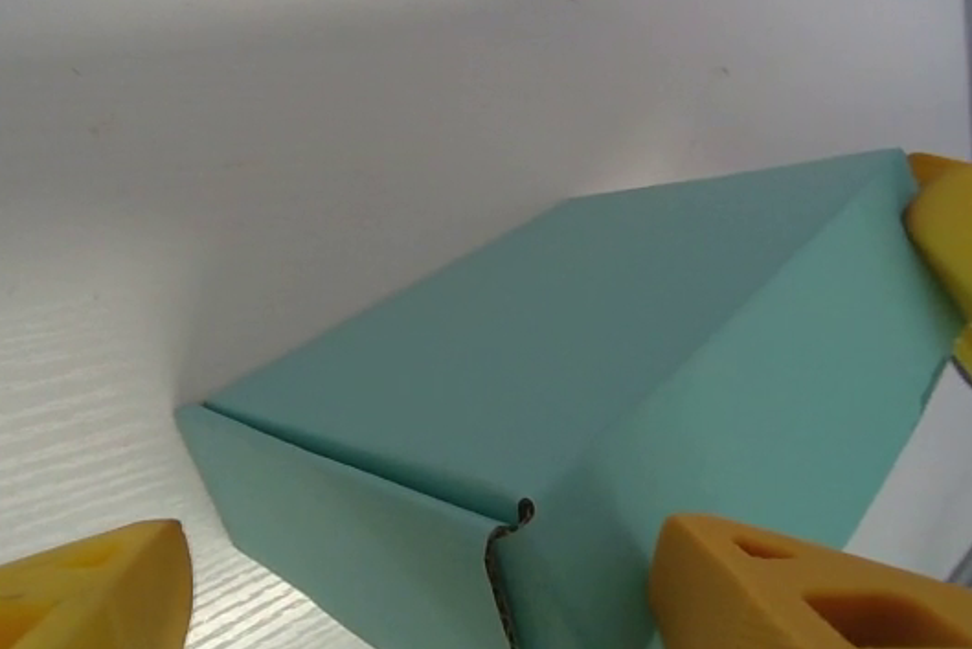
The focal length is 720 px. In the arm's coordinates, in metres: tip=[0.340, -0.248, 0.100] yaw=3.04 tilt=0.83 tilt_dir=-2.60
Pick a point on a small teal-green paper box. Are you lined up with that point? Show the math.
Small teal-green paper box: at (460, 467)
Where the gripper would land if it went straight down: (422, 555)
Error right in the image: about 0.003 m
Error up in the image: about 0.011 m
Image right, in the arm's axes = (cos(yaw), sin(yaw)) = (cos(3.04), sin(3.04)) = (-0.995, 0.101)
Image up, in the arm's axes = (-sin(yaw), cos(yaw)) = (-0.101, -0.995)
Move = error right * image right + error up * image up = 0.003 * (-0.995, 0.101) + 0.011 * (-0.101, -0.995) = (-0.004, -0.011) m
New position = tip + move = (0.340, -0.248) + (-0.004, -0.011) = (0.336, -0.259) m
Distance to move = sqrt((-0.004)^2 + (-0.011)^2) = 0.012 m
Lined up (within 0.02 m)? 0.012 < 0.02, so yes
